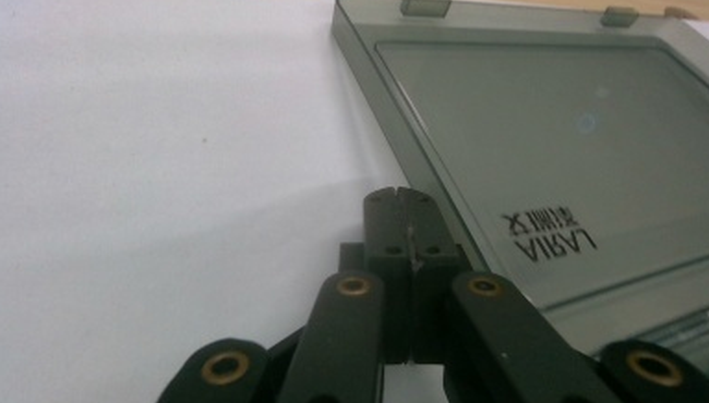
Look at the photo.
Camera-to-point at <318, 15> range? I need it in centimetres. Number only. Answer: 15.3
Estimate the camera's range to the point at <508, 17>. I need it in centimetres. Number only. Answer: 19.0
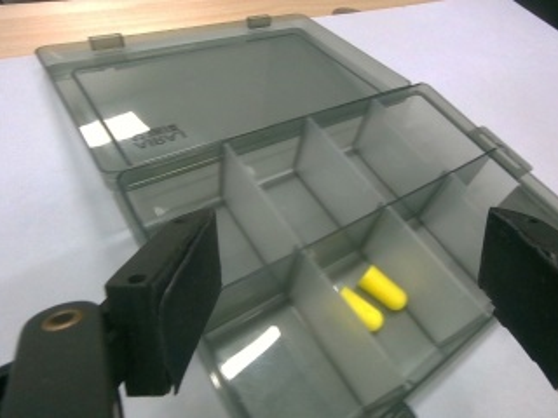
Camera-to-point at <136, 75> range? I need it in centimetres. Number only. Answer: 25.7
Estimate the camera's range to the point at <175, 56>. I need it in centimetres. Number only. Answer: 27.5
